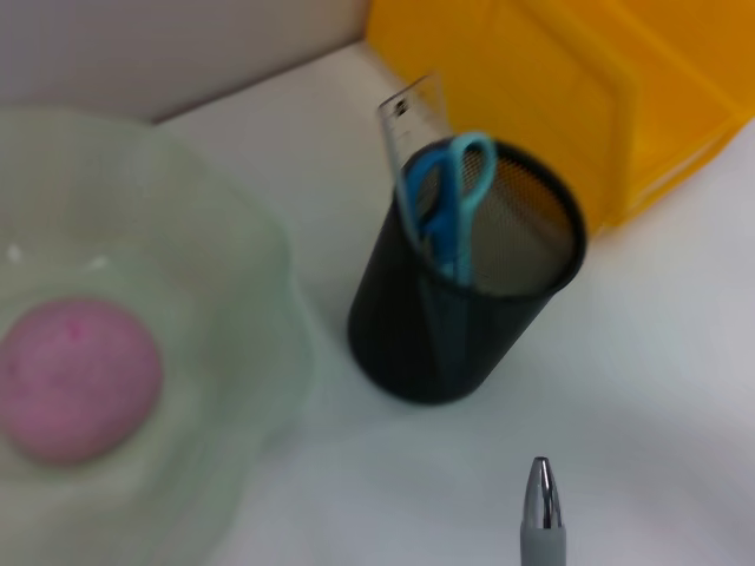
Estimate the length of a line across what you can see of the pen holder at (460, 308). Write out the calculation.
Real size ≈ 12.9 cm
Edges: (366, 373), (545, 168)
Size in pixels = √((545 − 366)² + (373 − 168)²) = 272 px
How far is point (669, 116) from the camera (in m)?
0.460
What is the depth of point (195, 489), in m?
0.288
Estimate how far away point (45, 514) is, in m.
0.291
